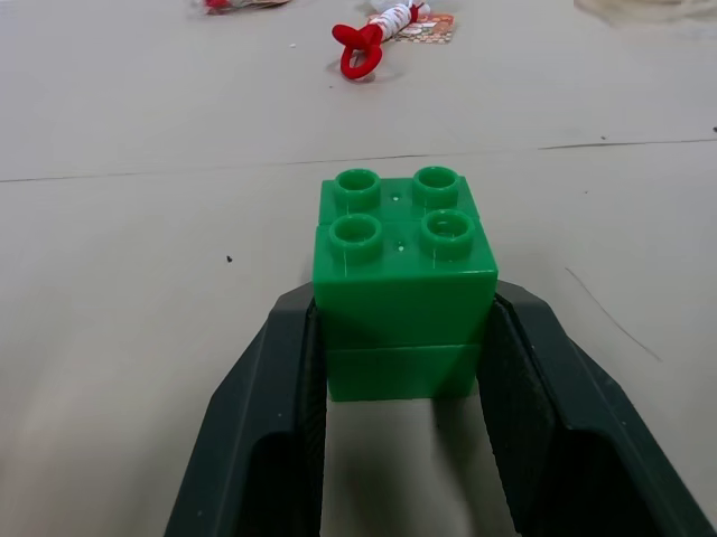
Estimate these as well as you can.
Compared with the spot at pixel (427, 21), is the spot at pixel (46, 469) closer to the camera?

Yep

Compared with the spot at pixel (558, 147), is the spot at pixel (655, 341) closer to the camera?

Yep

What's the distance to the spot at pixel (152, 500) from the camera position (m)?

Approximately 0.082 m

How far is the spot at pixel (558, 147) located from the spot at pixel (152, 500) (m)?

Approximately 0.181 m

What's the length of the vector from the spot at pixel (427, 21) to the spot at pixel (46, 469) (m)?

Approximately 0.325 m

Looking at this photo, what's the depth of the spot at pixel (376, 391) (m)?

Approximately 0.096 m

